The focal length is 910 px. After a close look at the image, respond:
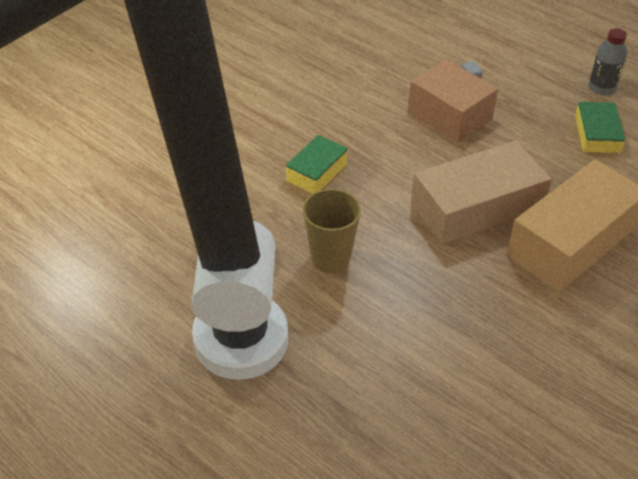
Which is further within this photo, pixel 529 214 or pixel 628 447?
pixel 529 214

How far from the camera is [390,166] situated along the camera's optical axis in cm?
150.1

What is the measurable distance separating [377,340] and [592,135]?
540 mm

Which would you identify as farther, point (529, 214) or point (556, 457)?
point (529, 214)

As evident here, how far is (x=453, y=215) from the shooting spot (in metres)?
1.346

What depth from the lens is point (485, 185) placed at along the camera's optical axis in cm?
137.9

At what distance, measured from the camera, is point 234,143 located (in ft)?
3.244

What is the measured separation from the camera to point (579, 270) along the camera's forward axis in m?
1.329

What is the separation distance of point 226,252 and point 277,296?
0.260 m

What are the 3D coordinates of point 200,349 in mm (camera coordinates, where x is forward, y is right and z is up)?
(1209, -157, -146)

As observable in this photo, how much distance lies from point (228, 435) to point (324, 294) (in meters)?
0.264

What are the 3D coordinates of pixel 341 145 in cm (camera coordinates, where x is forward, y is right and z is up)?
(148.0, 3.6, 15.2)

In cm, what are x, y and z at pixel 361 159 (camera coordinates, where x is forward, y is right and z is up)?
(151.4, 7.0, 13.3)

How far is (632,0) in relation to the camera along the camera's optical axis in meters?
1.833

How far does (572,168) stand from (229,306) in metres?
0.677

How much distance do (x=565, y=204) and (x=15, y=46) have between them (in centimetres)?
107.0

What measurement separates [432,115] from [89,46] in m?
0.675

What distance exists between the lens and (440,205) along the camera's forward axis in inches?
53.14

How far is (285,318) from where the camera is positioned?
1.246 m

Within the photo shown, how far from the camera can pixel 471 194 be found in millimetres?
1366
